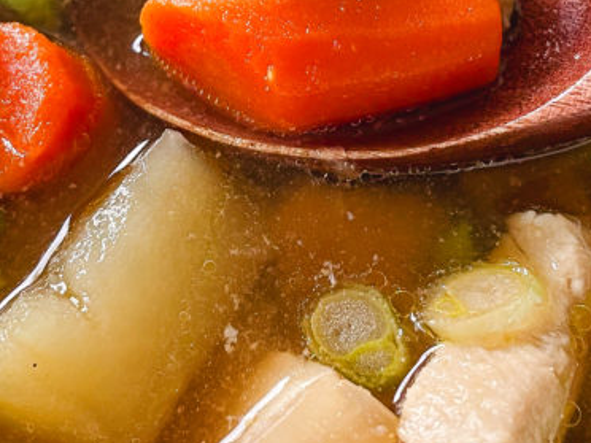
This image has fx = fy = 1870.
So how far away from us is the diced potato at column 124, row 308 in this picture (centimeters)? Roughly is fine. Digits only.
22

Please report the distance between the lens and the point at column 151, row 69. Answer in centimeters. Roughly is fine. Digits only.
24

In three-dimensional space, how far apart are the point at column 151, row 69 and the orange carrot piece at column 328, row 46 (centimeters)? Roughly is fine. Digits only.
3

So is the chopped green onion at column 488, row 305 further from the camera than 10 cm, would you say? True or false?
True.

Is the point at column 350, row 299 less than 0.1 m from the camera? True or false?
False.

